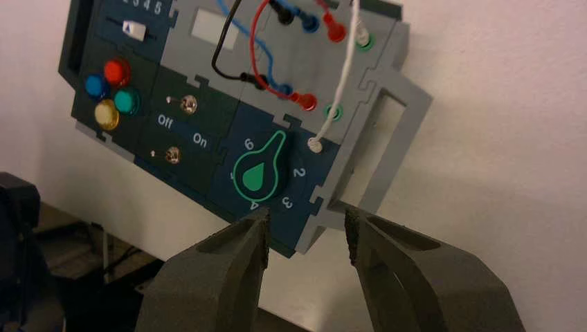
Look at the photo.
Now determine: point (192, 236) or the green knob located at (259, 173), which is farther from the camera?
Point (192, 236)
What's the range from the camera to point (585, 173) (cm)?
About 24.8 cm
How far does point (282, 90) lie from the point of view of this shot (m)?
About 0.240 m
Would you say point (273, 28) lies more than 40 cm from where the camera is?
No
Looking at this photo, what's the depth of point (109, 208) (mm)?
About 466 mm
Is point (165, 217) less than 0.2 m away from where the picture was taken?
No
